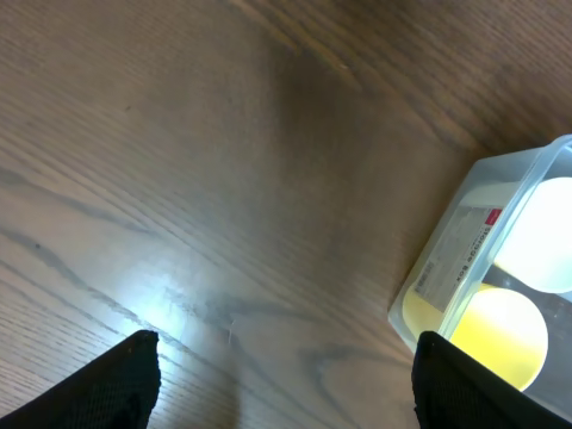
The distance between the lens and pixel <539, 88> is 0.330 m.
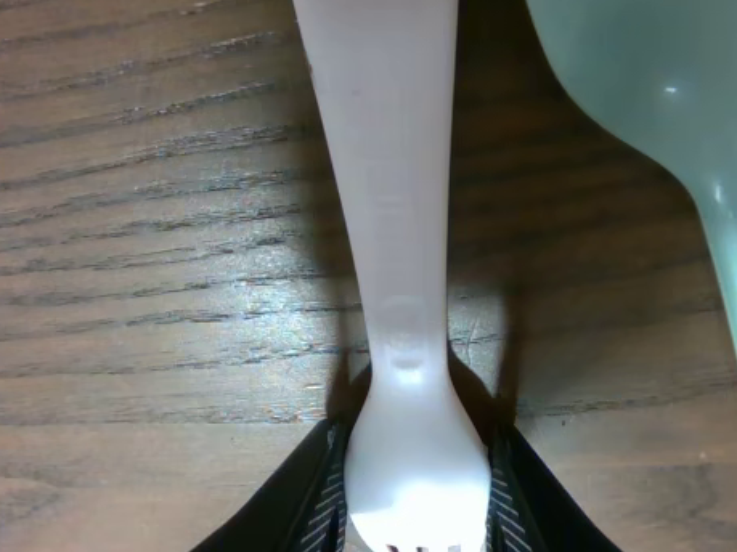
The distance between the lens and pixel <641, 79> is 0.058 m.
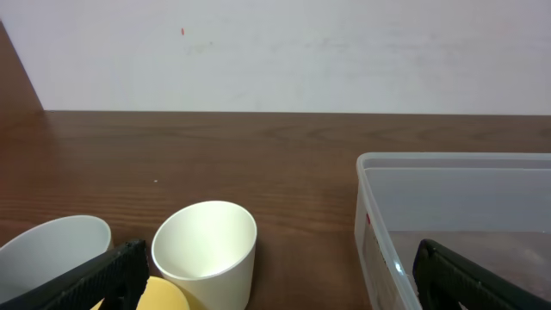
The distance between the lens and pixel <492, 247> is 0.297 m.
